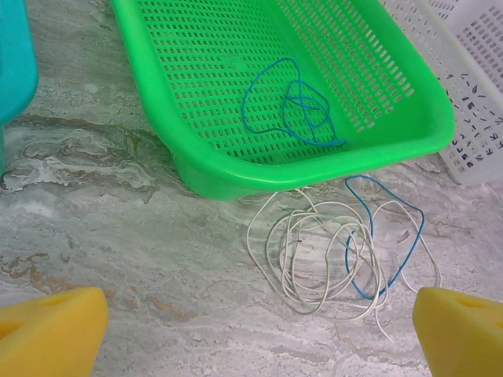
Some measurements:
Assuming x increases rightward, does the teal basket seen at (18, 63) have a larger x-coordinate than the image's centre pixel?
A. yes
B. no
B. no

To slide the teal basket seen at (18, 63) away from the centre of the photo, which side of it should you push on, right or left?
A. left
B. right
B. right

